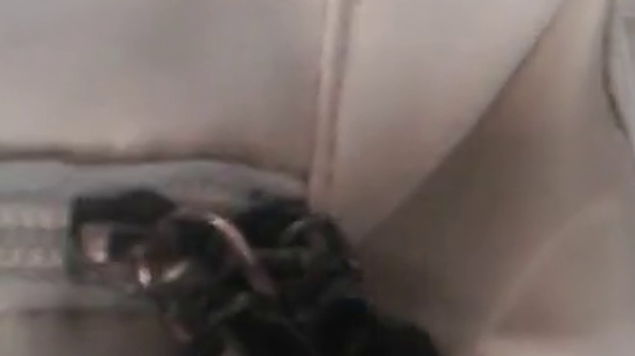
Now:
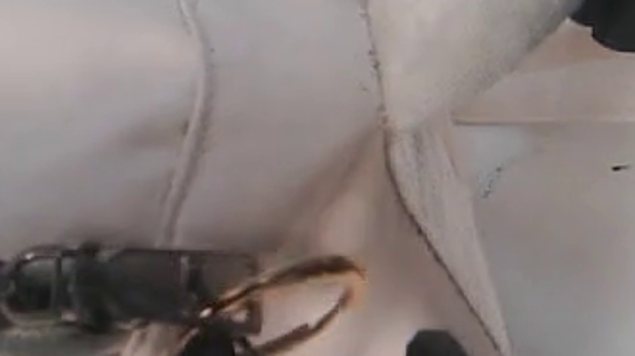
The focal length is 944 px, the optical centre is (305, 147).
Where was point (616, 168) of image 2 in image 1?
out of view
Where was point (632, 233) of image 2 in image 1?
out of view
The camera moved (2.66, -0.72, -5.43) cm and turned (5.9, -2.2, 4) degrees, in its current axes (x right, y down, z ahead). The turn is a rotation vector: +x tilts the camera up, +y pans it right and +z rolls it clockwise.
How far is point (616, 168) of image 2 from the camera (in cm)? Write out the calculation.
In image 1: out of view, so can't triangulate
Depth by eye: about 35.5 cm
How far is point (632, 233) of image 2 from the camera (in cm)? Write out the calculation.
In image 1: out of view, so can't triangulate
Depth by eye: about 33.6 cm
